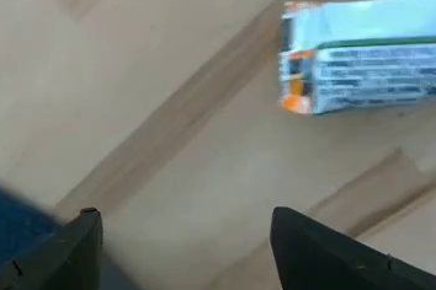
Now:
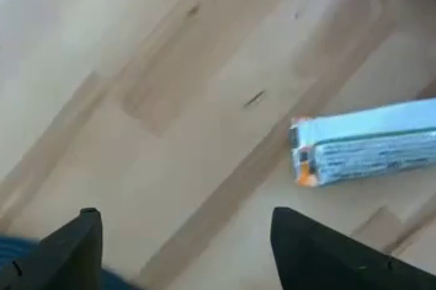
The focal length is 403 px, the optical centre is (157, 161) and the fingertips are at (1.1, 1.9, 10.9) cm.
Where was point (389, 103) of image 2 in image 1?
out of view
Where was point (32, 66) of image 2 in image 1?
out of view
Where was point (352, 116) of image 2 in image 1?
[386, 3]
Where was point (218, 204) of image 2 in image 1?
[168, 123]
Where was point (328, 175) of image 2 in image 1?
[329, 99]
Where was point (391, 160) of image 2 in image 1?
out of view
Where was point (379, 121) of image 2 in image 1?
[430, 15]
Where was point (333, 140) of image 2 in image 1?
[347, 43]
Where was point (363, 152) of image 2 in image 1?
[394, 68]
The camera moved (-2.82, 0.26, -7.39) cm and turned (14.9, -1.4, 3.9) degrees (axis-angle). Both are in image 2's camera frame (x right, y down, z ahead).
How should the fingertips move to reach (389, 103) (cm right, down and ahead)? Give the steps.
Same point in image 1: out of view, so can't triangulate
Depth by eye: about 21.2 cm
Right of the camera = (x - centre x) * depth / focal length = (389 - 157) * 21.2 / 403 = 12.2 cm
Down from the camera = (y - centre y) * depth / focal length = (103 - 161) * 21.2 / 403 = -3.1 cm
Offset = (right, down, depth) - fingertips = (12.2, -3.1, 21.2) - (1.1, 1.9, 10.9) = (11.1, -5.0, 10.3) cm
Between the fingers? no
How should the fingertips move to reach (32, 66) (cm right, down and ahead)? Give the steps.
Same point in image 1: out of view, so can't triangulate
Depth by eye: about 24.3 cm
Right of the camera = (x - centre x) * depth / focal length = (32 - 157) * 24.3 / 403 = -7.5 cm
Down from the camera = (y - centre y) * depth / focal length = (66 - 161) * 24.3 / 403 = -5.7 cm
Offset = (right, down, depth) - fingertips = (-7.5, -5.7, 24.3) - (1.1, 1.9, 10.9) = (-8.6, -7.6, 13.4) cm
Between the fingers? no
